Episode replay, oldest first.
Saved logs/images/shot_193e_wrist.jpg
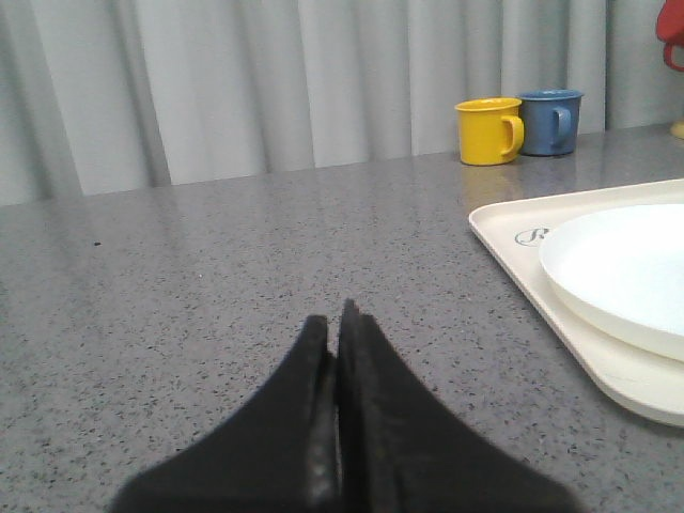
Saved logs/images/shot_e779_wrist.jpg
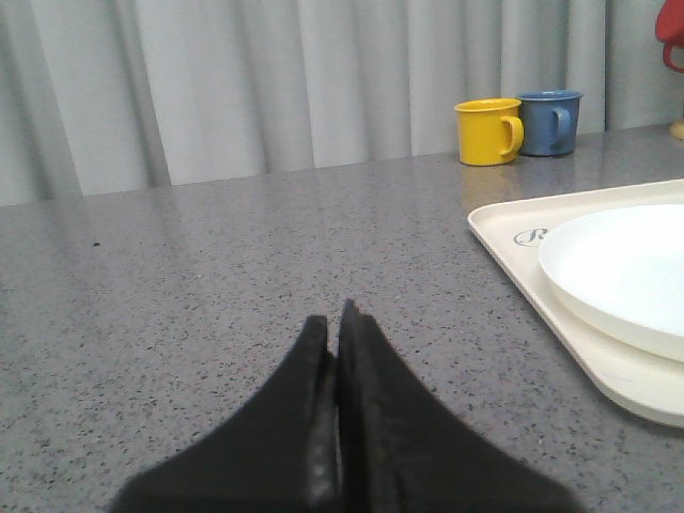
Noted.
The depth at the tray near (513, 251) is 15 inches.
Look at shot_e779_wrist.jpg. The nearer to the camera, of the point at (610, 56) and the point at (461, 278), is the point at (461, 278).
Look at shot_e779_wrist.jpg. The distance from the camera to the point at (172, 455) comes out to 9 inches.
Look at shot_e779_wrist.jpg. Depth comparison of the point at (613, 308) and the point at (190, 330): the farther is the point at (190, 330).
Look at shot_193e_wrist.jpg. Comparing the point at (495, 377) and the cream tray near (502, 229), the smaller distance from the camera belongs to the point at (495, 377).
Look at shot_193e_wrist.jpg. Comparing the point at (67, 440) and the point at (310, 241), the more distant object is the point at (310, 241).
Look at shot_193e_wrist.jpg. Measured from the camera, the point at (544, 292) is 13 inches away.
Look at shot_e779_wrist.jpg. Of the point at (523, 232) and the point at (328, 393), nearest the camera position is the point at (328, 393).
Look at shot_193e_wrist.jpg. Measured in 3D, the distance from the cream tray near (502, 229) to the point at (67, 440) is 13 inches.
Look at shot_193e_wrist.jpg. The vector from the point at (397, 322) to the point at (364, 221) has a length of 8 inches.
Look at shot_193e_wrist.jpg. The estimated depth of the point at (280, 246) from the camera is 18 inches.
